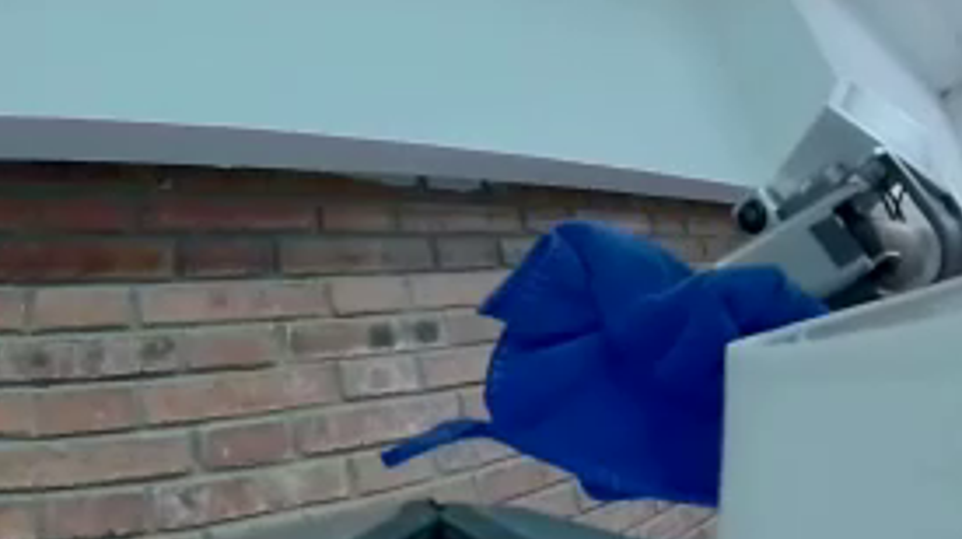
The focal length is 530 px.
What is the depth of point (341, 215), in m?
0.76
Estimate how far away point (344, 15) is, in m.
0.71
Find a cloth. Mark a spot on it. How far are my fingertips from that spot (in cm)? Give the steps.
Where the fingertips would meet: at (469, 482), depth ≈ 11.0 cm
Cloth: at (613, 358), depth ≈ 17.0 cm
Forward = object depth − fingertip depth = 17.0 − 11.0 = 6.0 cm
Right of the fingertips ≈ 5.2 cm
Down from the fingertips ≈ -1.3 cm
Straight-line distance = √(forward² + right² + down²) = √(6.0² + 5.2² + (-1.3)²) = 8.0 cm
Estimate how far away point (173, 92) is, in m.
0.55
